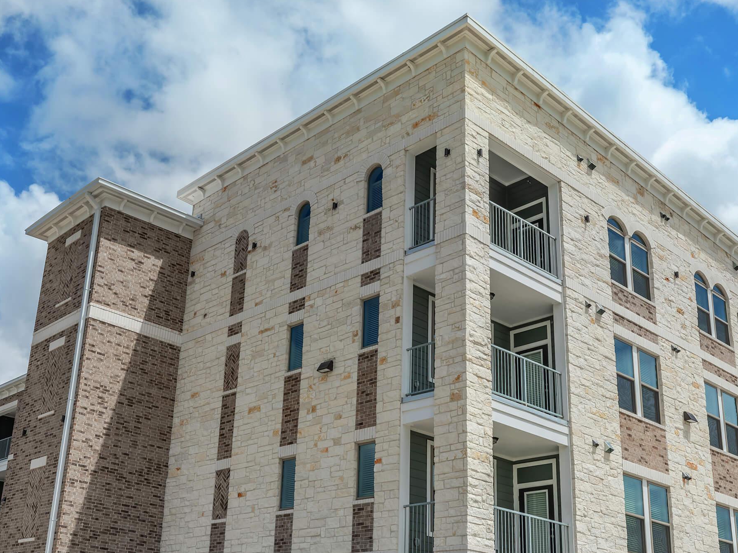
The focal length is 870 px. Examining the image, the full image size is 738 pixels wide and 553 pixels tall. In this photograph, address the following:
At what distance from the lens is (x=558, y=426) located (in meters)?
17.3

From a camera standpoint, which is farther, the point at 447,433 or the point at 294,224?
the point at 294,224

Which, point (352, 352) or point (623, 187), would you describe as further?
point (623, 187)

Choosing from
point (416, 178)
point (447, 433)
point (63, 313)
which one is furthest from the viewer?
point (63, 313)

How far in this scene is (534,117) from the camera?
19.7 metres

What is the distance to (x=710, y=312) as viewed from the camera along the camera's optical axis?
24071 mm

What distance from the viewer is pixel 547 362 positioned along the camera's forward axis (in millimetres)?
18944

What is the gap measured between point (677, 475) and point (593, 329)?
13.8ft

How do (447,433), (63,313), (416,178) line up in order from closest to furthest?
(447,433) → (416,178) → (63,313)

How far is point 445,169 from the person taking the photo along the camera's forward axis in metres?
17.6

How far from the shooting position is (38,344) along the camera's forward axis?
23139 mm

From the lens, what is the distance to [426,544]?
1570cm

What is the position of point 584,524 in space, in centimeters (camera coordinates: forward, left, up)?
(1697, -421, -484)

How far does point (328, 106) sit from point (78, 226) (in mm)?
7776

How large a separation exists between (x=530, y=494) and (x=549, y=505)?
53 centimetres

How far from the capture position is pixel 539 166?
19369mm

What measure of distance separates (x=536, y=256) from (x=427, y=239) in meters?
2.60

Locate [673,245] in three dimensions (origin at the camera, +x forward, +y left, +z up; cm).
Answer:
(2332, -813, 82)

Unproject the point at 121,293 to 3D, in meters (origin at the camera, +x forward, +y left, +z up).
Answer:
(22.11, 6.30, -0.42)

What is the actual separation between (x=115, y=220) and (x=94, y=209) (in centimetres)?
64

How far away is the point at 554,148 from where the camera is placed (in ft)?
65.7

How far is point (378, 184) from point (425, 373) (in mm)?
4656

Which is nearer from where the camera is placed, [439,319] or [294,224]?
[439,319]
